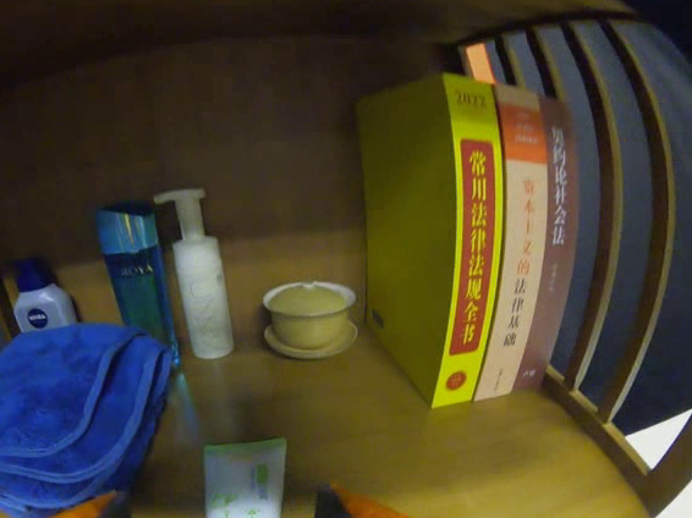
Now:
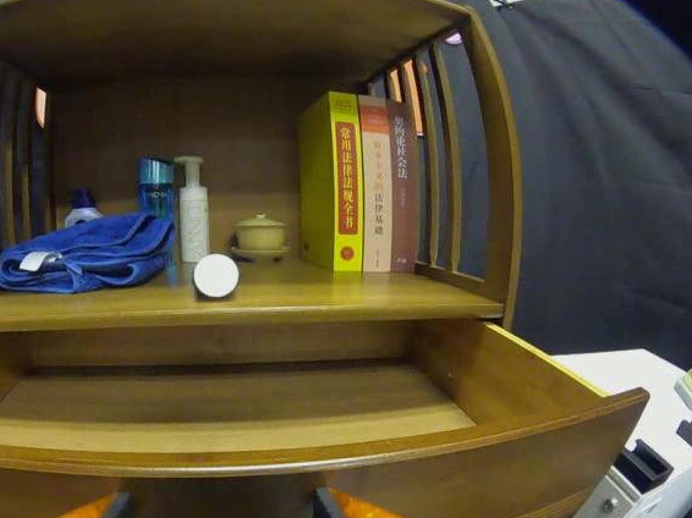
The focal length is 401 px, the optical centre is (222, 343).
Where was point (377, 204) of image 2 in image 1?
[515, 298]
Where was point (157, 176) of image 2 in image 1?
[130, 240]
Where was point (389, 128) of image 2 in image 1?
[546, 152]
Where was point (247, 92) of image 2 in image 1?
[262, 60]
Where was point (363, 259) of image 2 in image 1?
[478, 384]
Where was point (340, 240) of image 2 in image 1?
[450, 362]
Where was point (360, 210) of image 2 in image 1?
[488, 312]
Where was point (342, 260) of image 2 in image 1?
[447, 391]
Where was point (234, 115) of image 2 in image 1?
[245, 102]
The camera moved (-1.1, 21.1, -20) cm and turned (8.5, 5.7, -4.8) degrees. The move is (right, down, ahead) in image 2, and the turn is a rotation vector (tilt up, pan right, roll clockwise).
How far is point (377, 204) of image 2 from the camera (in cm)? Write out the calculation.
Match in image 1: (515, 298)
Lens distortion: too large to triangulate
Depth by eye ≈ 44.1 cm
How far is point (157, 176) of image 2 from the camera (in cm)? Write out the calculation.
Match in image 1: (130, 240)
Lens distortion: too large to triangulate
Depth by eye ≈ 52.6 cm
